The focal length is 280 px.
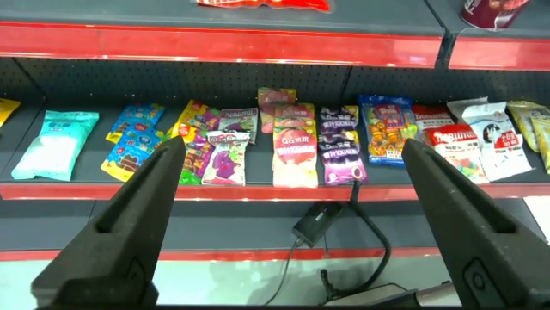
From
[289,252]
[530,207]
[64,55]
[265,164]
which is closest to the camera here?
[64,55]

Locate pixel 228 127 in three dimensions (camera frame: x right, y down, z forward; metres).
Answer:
(-0.127, -0.092, 0.764)

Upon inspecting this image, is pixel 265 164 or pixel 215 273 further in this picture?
pixel 215 273

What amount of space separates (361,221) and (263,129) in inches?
22.03

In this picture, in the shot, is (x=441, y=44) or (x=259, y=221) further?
(x=259, y=221)

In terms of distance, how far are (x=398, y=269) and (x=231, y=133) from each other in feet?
2.76

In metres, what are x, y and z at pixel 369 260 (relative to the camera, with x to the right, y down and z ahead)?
(0.363, 0.379, 1.080)

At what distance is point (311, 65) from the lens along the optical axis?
759mm

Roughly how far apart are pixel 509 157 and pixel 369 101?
39.8 cm

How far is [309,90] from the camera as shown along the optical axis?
0.82 meters

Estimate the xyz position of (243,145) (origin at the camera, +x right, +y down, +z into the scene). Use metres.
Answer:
(-0.079, -0.040, 0.712)

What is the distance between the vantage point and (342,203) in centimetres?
105.5

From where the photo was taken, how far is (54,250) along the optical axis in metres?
1.09

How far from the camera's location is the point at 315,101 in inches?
33.59

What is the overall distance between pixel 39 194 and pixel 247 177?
555mm

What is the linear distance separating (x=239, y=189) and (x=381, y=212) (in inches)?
25.68

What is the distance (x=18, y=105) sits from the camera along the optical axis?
81.7 centimetres

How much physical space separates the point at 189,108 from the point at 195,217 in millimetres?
435

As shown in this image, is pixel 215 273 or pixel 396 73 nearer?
pixel 396 73

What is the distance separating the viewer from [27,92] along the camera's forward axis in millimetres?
817

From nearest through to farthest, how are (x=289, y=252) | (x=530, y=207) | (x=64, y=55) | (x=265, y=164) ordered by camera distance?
(x=64, y=55)
(x=265, y=164)
(x=289, y=252)
(x=530, y=207)

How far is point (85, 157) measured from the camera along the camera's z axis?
747mm

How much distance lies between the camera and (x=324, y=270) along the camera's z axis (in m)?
0.95
